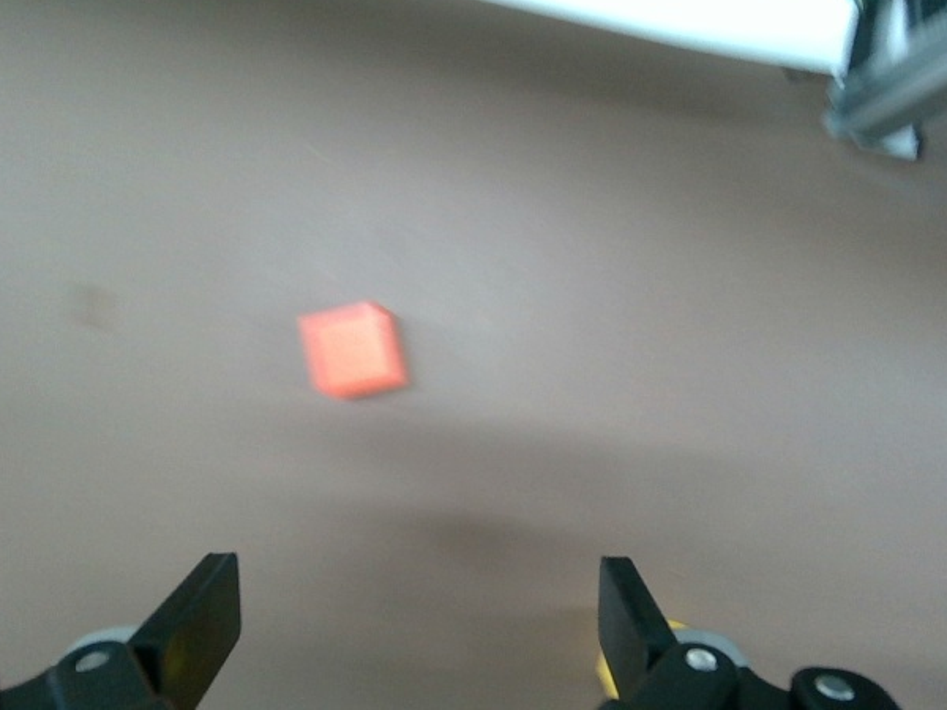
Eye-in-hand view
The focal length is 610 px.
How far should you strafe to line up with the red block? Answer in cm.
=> Left 5.8 cm.
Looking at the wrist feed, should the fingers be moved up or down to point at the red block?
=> Up.
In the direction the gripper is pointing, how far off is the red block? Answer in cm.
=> 22.5 cm.
